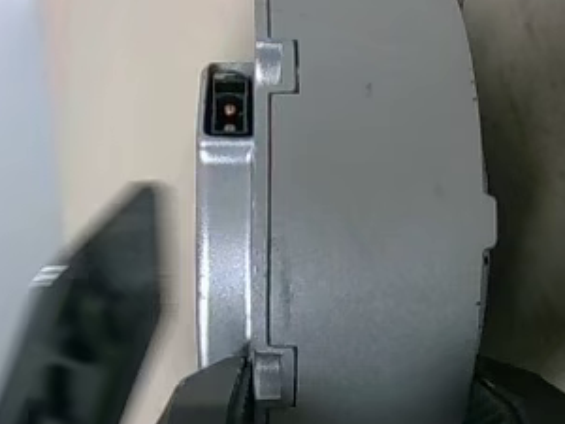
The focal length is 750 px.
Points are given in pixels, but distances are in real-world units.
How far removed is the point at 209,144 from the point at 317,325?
2.7 cm

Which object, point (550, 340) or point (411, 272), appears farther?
point (550, 340)

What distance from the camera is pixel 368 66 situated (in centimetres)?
9.0

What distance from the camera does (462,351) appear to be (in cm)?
8.3

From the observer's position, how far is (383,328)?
0.08 meters

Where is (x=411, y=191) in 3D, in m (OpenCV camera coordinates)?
(0.014, -0.002, 0.084)

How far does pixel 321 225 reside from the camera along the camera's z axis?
8.3 cm

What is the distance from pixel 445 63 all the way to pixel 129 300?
0.264ft

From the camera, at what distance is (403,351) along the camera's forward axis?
82 mm

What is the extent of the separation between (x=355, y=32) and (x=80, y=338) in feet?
0.27

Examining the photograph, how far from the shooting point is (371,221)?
0.08m

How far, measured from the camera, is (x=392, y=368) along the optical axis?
0.271 feet

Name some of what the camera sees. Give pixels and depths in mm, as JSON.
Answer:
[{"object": "grey motor housing", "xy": [356, 238], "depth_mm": 82}]

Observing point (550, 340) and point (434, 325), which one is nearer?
point (434, 325)

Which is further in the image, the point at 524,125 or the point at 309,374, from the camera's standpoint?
the point at 524,125

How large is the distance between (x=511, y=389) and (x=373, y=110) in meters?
0.04

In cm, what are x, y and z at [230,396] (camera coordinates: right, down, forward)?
(-0.5, 1.9, 7.4)

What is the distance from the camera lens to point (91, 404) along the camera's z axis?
143mm
